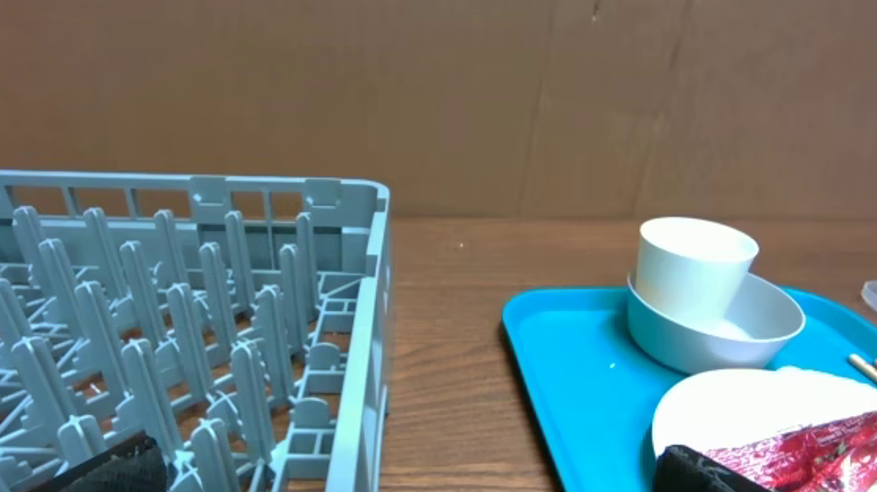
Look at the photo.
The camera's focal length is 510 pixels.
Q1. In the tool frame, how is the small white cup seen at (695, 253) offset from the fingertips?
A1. 8.1 in to the right / 2.7 in down / 10.6 in forward

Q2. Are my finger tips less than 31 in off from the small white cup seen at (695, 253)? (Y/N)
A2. Y

